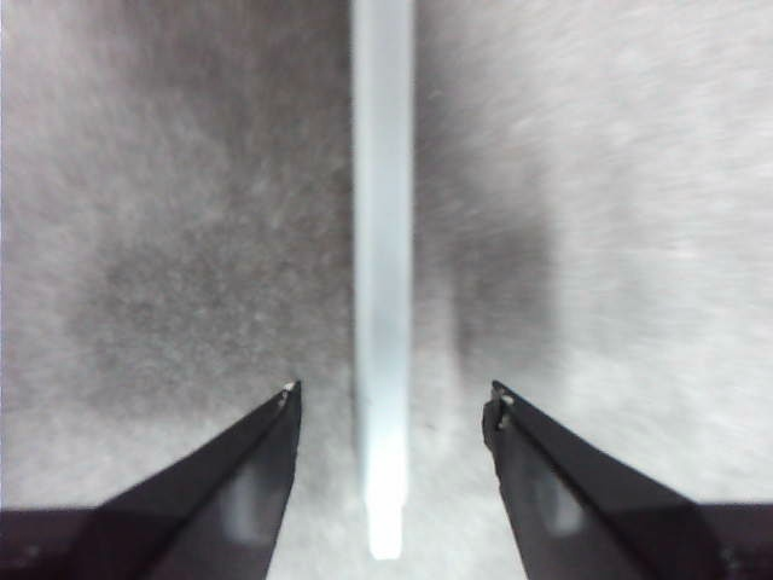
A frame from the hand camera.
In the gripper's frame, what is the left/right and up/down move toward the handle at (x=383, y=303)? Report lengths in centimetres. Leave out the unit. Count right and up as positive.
(-0.3, 2.2)
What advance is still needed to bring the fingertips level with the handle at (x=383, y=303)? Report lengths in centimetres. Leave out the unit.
0.8
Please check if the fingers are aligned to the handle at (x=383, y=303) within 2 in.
yes
